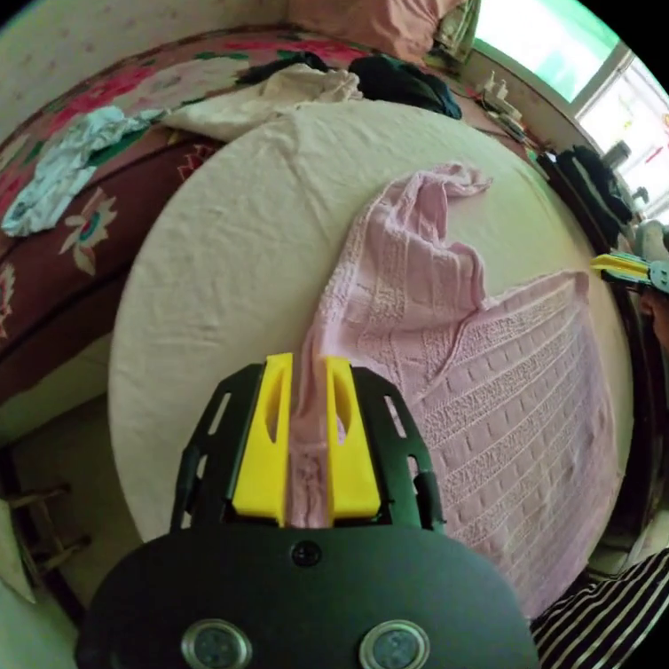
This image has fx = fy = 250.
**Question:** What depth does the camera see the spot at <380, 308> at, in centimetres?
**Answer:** approximately 23.4 centimetres

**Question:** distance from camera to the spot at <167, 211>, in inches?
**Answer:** approximately 8.8 inches

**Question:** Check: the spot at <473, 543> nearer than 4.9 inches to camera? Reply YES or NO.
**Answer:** NO

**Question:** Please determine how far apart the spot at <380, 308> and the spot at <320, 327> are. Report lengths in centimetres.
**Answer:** approximately 6.7 centimetres

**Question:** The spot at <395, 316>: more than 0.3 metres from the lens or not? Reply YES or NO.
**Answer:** NO

